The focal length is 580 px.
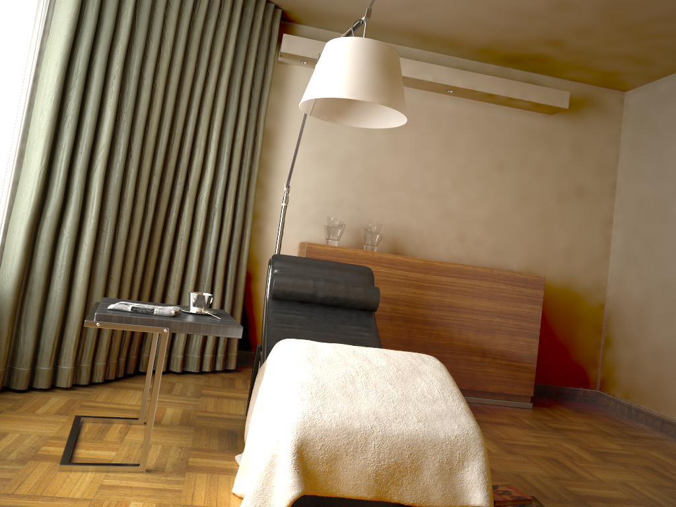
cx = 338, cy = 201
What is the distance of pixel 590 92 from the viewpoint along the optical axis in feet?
15.3

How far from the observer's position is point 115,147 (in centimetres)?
304

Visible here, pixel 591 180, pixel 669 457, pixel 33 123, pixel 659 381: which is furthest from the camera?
pixel 591 180

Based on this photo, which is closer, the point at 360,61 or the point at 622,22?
the point at 360,61

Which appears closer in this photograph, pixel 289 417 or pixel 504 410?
pixel 289 417

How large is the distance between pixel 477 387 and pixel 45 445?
2.67 metres

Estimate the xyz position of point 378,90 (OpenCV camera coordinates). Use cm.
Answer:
(15, -42, 221)

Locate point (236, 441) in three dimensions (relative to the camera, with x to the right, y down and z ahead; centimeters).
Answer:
(-43, 101, 245)

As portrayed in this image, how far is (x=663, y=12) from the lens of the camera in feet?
11.0

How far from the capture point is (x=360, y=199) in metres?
4.27

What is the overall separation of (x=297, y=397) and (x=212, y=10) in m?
2.61

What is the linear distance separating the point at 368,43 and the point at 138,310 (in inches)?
52.1

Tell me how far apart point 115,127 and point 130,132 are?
0.32 ft

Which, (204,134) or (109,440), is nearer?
(109,440)

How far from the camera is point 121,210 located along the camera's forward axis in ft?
10.1

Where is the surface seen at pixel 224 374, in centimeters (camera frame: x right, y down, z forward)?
(-71, 109, 367)

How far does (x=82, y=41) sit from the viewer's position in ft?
9.35

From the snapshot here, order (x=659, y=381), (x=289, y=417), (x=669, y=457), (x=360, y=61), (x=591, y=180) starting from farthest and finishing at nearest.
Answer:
1. (x=591, y=180)
2. (x=659, y=381)
3. (x=669, y=457)
4. (x=360, y=61)
5. (x=289, y=417)

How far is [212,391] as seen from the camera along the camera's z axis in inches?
127

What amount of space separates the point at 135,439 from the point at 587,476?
1.99m

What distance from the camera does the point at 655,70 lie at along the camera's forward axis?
420 centimetres

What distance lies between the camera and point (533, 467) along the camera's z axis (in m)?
2.66

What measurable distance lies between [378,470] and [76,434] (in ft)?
4.31
